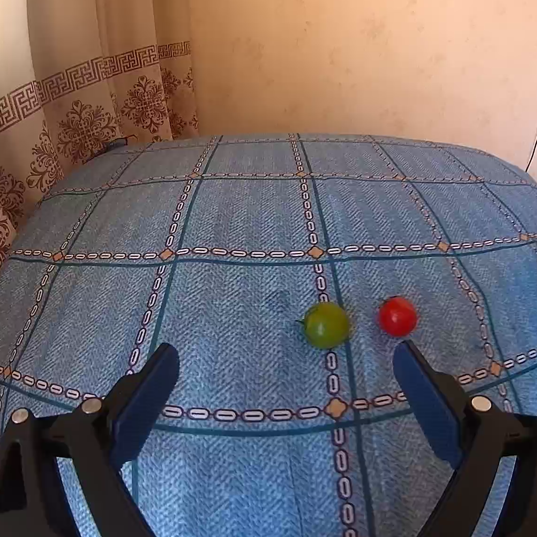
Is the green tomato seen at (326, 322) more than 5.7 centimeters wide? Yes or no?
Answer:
No
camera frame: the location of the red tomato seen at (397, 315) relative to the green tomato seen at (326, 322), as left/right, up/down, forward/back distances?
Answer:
Right by 5 centimeters, then up by 0 centimeters, then forward by 1 centimeter
